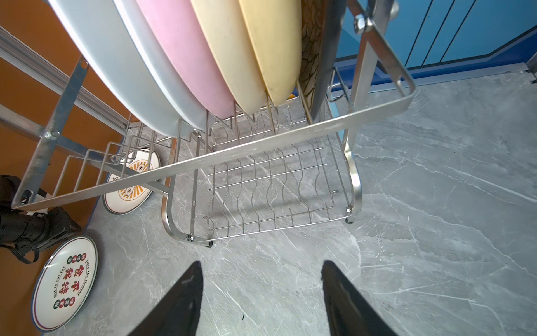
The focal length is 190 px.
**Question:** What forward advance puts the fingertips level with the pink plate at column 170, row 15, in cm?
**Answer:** 3.7

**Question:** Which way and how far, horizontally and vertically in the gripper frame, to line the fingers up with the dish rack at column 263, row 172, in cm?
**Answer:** right: 1.0, then down: 14.5

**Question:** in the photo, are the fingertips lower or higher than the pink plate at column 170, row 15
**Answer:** lower

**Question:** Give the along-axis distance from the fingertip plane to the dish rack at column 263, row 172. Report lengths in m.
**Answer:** 0.351

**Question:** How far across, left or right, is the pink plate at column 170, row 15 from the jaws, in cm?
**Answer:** left: 3.7

